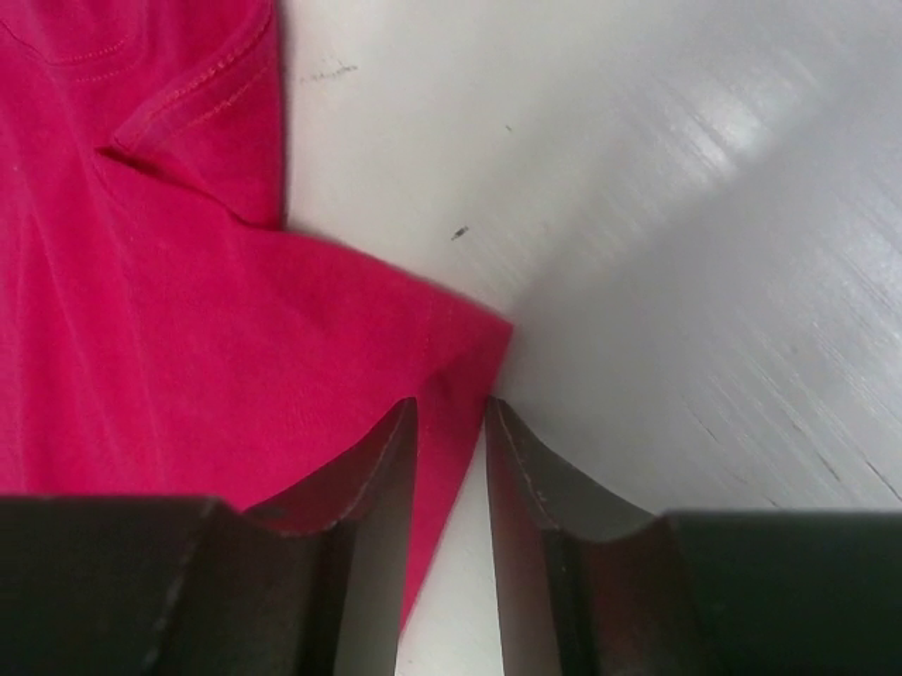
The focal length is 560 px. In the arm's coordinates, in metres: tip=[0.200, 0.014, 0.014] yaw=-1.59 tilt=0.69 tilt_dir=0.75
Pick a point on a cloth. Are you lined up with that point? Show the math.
Cloth: pixel (195, 348)
Where the gripper would land if lowered vertically: (465, 403)
Gap right in the image ≈ -0.098 m
Gap up in the image ≈ -0.001 m
Image right, in the arm's axes = (cos(yaw), sin(yaw)) = (cos(-1.59), sin(-1.59)) = (-0.019, -1.000)
Image up, in the arm's axes = (-sin(yaw), cos(yaw)) = (1.000, -0.019)
Move = gap right × image right + gap up × image up = -0.098 × (-0.019, -1.000) + (-0.001) × (1.000, -0.019) = (0.001, 0.098) m
Goal = tip + move = (0.200, 0.014) + (0.001, 0.098) = (0.201, 0.112) m
Length of the move = √(0.001² + 0.098²) = 0.098 m
Lined up (within 0.02 m)? 0.098 ≥ 0.02, so no
